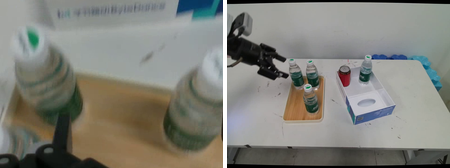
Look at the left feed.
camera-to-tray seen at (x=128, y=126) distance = 448 mm
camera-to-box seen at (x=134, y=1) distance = 464 mm
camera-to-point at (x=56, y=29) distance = 514 mm
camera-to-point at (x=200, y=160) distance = 429 mm
